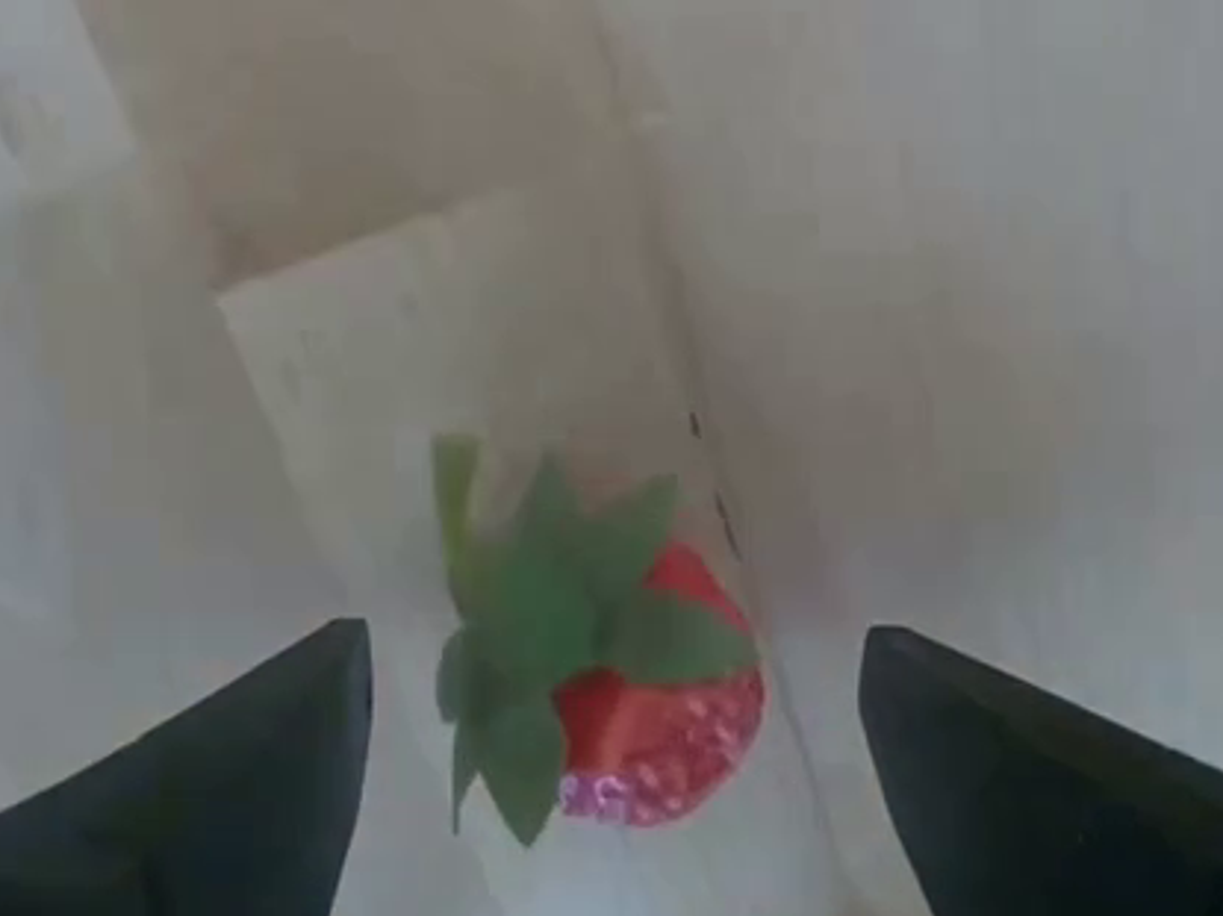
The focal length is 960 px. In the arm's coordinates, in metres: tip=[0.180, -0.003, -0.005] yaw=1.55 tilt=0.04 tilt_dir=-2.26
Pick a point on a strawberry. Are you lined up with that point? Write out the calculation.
Strawberry: pixel (608, 678)
Spot straight below the gripper: (625, 695)
Error right in the picture ≈ -0.002 m
Error up in the picture ≈ 0.010 m
Picture right, in the arm's axes = (cos(yaw), sin(yaw)) = (cos(1.55), sin(1.55)) = (0.021, 1.000)
Picture up, in the arm's axes = (-sin(yaw), cos(yaw)) = (-1.000, 0.021)
Move = error right × picture right + error up × picture up = -0.002 × (0.021, 1.000) + 0.010 × (-1.000, 0.021) = (-0.010, -0.002) m
Goal = tip + move = (0.180, -0.003) + (-0.010, -0.002) = (0.170, -0.005) m
Distance to move = √((-0.010)² + (-0.002)²) = 0.010 m
Lined up (within 0.02 m)? 0.010 < 0.02, so yes
